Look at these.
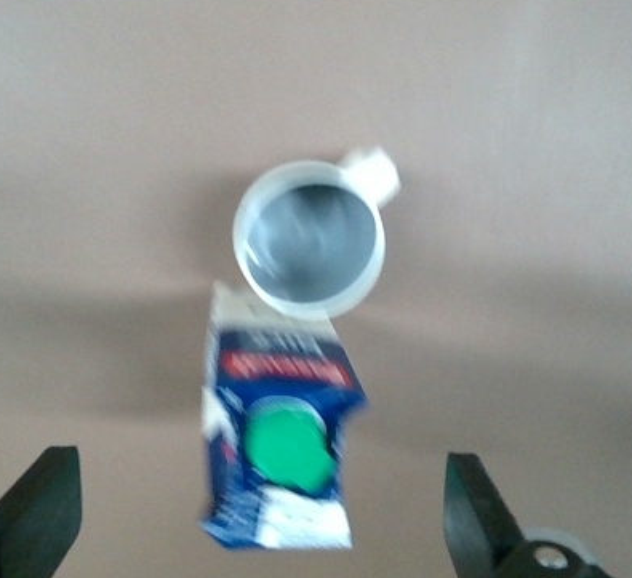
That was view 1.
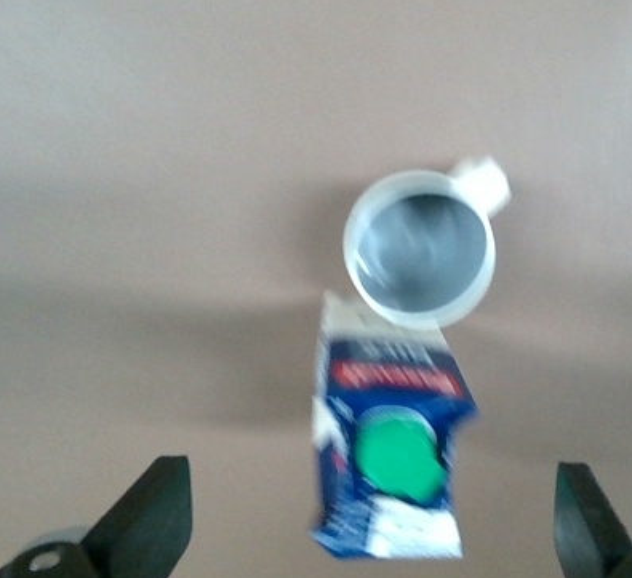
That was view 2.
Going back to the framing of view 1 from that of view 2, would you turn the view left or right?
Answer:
right
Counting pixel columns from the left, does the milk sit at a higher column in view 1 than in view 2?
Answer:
no
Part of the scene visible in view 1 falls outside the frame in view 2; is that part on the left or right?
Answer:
right
